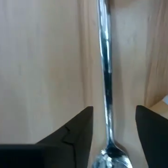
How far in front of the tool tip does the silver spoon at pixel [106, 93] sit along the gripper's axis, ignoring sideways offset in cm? 2.8
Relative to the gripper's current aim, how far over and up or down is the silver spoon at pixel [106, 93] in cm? 0.6 left, then 0.2 up
